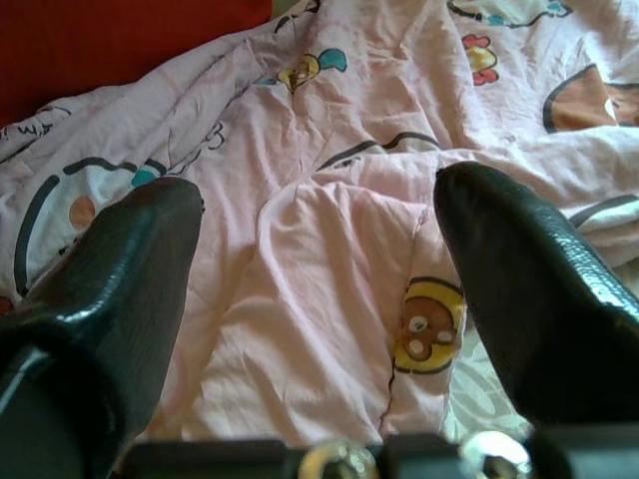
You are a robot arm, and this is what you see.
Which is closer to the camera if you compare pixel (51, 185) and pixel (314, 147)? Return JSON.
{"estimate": "pixel (51, 185)"}
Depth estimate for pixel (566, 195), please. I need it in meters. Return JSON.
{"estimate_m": 0.360}
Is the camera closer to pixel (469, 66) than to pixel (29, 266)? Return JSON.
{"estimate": false}
